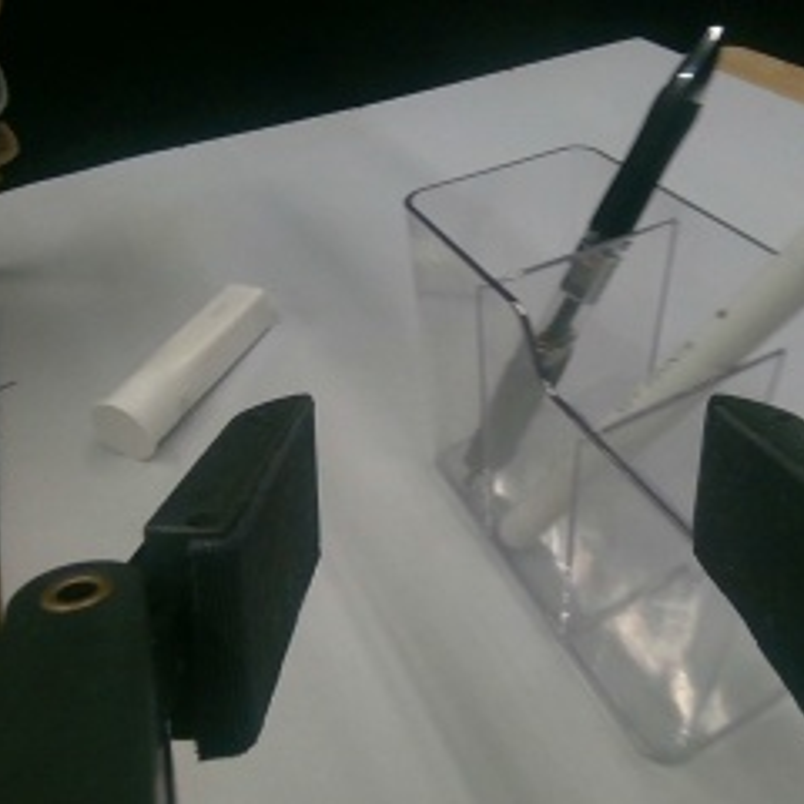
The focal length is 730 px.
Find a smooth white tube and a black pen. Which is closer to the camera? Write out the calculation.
Smooth white tube: pixel (142, 410), depth ~ 26.2 cm
Black pen: pixel (671, 115), depth ~ 17.7 cm
Depths: 17.7 < 26.2
Answer: black pen
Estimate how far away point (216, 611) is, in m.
0.07
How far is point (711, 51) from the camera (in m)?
0.18
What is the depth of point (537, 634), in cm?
21.1
